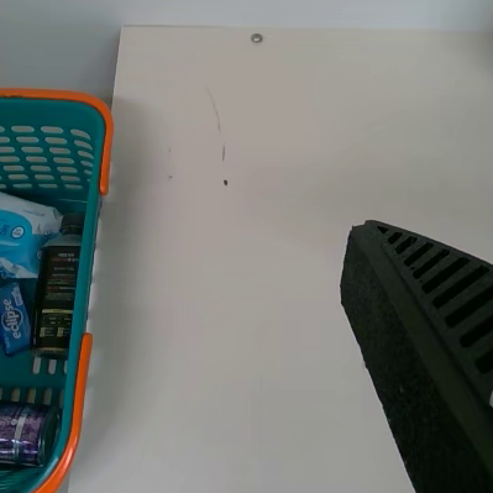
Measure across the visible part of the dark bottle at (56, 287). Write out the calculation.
Physical size ≈ 16.3 cm
Endpoints: (48, 354), (65, 215)
Apparent size = sqrt((65 - 48)^2 + (354 - 215)^2) = 140 px
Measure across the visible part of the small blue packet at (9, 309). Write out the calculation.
Physical size ≈ 7.8 cm
Endpoints: (3, 285), (19, 350)
Apparent size = sqrt((19 - 3)^2 + (350 - 285)^2) = 67 px
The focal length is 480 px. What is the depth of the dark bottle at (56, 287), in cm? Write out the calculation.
Depth = focal length * physical size / apparent size = 480 * 16.3 / 140 = 55.9 cm
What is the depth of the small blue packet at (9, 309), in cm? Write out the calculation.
Depth = focal length * physical size / apparent size = 480 * 7.8 / 67 = 55.9 cm
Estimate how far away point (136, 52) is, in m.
0.59
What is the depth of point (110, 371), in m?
0.42
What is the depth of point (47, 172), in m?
0.60
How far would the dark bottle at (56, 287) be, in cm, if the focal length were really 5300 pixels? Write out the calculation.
Depth = focal length * physical size / apparent size = 5300 * 16.3 / 140 = 617.1 cm
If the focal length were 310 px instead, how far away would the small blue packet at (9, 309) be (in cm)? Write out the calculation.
Depth = focal length * physical size / apparent size = 310 * 7.8 / 67 = 36.1 cm
